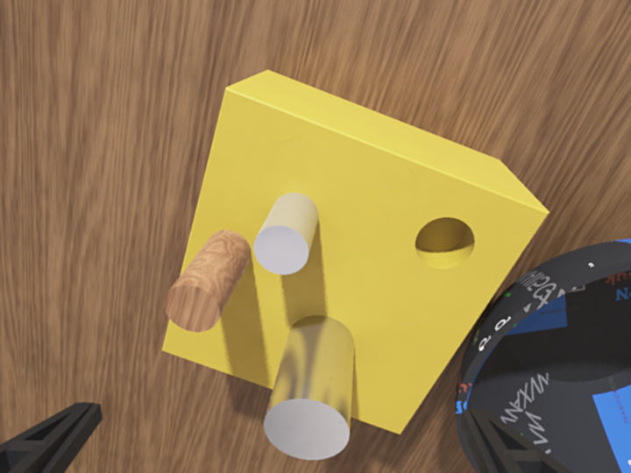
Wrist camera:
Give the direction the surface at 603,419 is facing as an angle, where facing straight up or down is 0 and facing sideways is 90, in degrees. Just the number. 53
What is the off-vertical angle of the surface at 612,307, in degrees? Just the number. 90
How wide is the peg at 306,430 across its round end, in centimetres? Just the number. 2.9
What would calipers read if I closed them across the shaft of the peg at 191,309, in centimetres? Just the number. 1.8
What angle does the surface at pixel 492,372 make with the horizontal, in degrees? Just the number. 53
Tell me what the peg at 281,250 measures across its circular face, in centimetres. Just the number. 1.7
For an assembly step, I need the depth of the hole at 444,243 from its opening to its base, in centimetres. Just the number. 1.4
